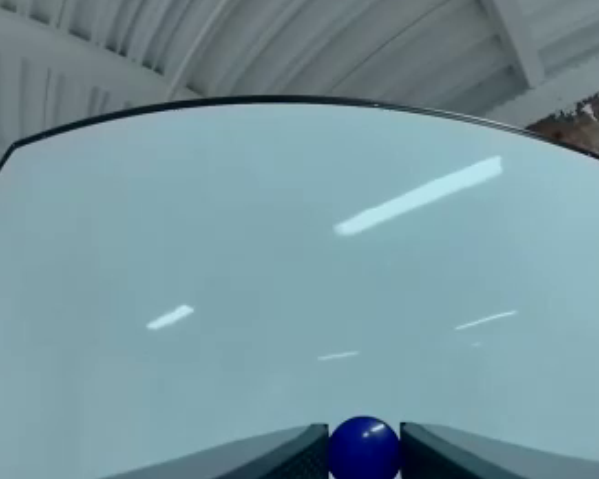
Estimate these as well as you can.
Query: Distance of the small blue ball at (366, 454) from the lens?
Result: 8.3 centimetres
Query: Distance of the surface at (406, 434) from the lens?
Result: 8.3 centimetres
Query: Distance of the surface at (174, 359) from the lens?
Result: 23.6 centimetres
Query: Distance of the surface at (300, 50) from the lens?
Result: 150.7 centimetres
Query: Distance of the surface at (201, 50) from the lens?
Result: 152.7 centimetres
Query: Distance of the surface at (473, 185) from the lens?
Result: 32.3 centimetres
